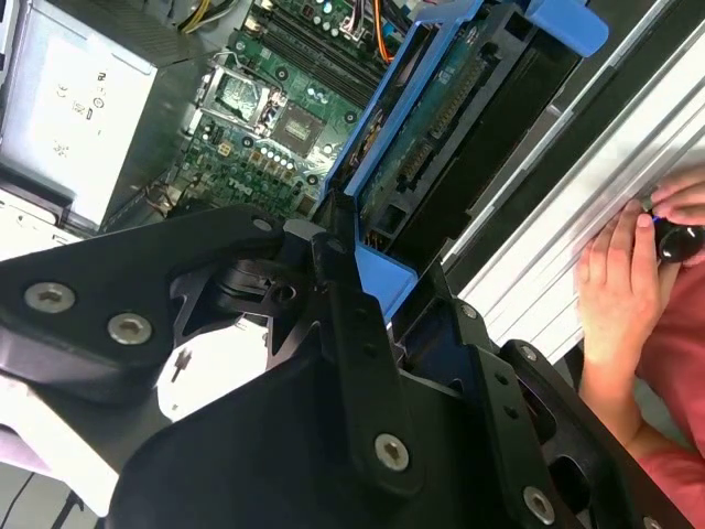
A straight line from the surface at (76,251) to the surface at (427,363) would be 8.4 cm long.
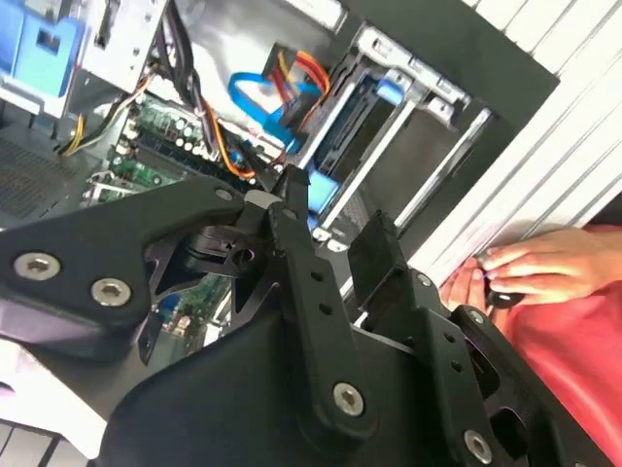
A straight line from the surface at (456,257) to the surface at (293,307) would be 47.6 cm long.
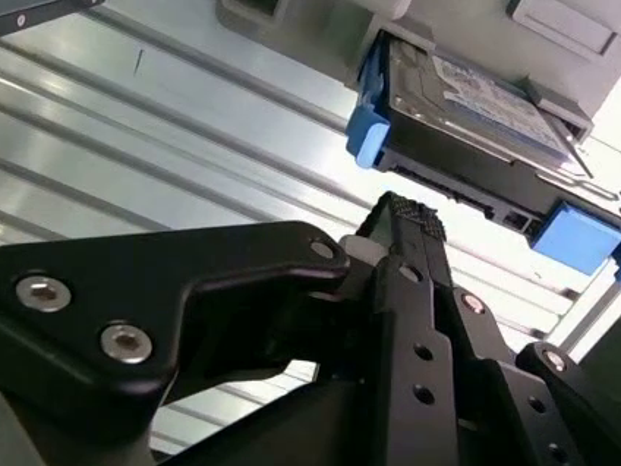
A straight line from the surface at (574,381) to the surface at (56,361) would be 8.9 cm long.
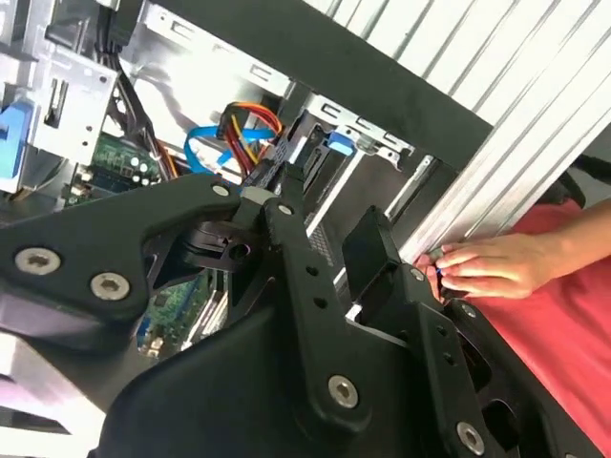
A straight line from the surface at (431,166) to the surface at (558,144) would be 32.4 cm long.
